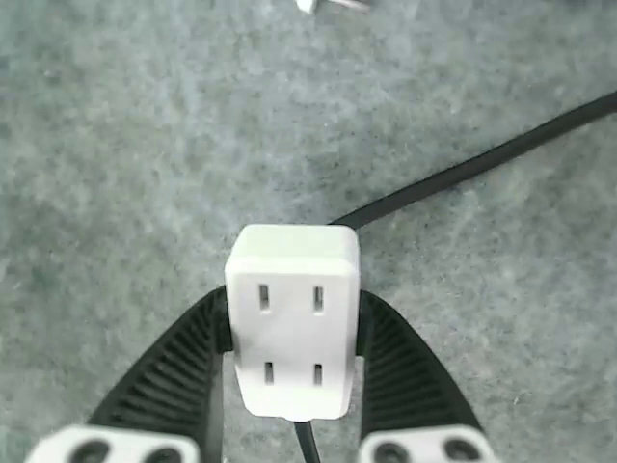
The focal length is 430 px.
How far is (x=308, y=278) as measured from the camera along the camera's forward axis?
0.102m

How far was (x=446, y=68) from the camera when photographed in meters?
0.131

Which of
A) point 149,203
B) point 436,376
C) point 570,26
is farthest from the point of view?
point 149,203

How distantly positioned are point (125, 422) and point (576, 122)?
0.462 feet

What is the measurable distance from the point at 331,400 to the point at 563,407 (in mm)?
97

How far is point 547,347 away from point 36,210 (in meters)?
0.186

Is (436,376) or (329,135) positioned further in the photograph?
(329,135)

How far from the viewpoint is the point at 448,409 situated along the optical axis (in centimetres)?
8.5

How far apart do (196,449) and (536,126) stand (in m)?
0.126

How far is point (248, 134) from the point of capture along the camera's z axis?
140 millimetres

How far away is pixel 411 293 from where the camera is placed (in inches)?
5.97

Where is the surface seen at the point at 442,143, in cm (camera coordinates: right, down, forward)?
(3.9, -2.8, 13.7)

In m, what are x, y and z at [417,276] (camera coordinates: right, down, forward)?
(0.034, 0.015, 0.150)

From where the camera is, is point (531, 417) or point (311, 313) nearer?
point (311, 313)

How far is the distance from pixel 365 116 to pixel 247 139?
3.9 centimetres

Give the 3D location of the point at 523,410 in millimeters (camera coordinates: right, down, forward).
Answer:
(76, 66, 161)

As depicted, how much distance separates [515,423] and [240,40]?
6.51 inches

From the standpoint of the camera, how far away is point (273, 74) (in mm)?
135

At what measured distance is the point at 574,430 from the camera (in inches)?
6.38

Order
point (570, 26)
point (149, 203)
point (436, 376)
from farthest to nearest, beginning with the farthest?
point (149, 203) → point (570, 26) → point (436, 376)

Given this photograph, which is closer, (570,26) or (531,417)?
(570,26)

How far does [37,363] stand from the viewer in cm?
17.1

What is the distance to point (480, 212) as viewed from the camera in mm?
142
